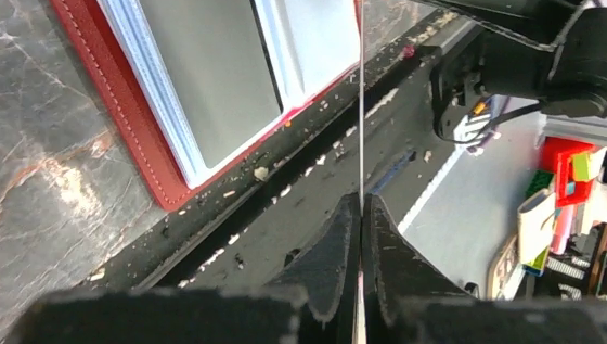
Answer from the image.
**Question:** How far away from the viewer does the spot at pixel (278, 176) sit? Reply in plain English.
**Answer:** Estimated at 27.5 cm.

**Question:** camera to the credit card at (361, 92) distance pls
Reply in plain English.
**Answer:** Close to 31.7 cm.

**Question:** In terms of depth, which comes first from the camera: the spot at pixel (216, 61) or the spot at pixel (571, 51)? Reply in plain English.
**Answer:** The spot at pixel (216, 61).

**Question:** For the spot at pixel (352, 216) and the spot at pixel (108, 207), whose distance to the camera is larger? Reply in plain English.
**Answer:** The spot at pixel (108, 207) is further away.

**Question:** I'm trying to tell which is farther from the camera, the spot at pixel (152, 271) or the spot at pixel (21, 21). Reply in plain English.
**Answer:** The spot at pixel (152, 271) is farther.

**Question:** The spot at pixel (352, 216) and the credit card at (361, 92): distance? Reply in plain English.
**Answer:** roughly 20.6 cm

